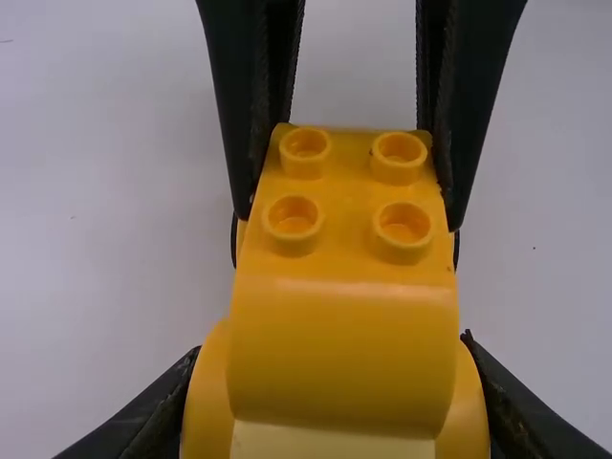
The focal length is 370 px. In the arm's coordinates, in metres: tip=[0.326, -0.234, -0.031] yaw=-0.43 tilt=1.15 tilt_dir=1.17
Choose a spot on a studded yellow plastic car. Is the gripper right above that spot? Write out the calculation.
Studded yellow plastic car: at (343, 353)
Where the gripper would land: (316, 368)
Gap right in the image ≈ 0.005 m
Gap up in the image ≈ -0.012 m (as if seen from straight overhead; perspective puts the point's pixel above the landing spot)
Image right, in the arm's axes = (cos(yaw), sin(yaw)) = (cos(-0.43), sin(-0.43)) = (0.909, -0.417)
Image up, in the arm's axes = (-sin(yaw), cos(yaw)) = (0.417, 0.909)
Move = gap right × image right + gap up × image up = 0.005 × (0.909, -0.417) + (-0.012) × (0.417, 0.909) = (0.000, -0.013) m
New position = tip + move = (0.326, -0.234) + (0.000, -0.013) = (0.326, -0.247) m
Length of the move = √(0.000² + (-0.013)²) = 0.013 m
Lined up (within 0.02 m)? 0.013 < 0.02, so yes
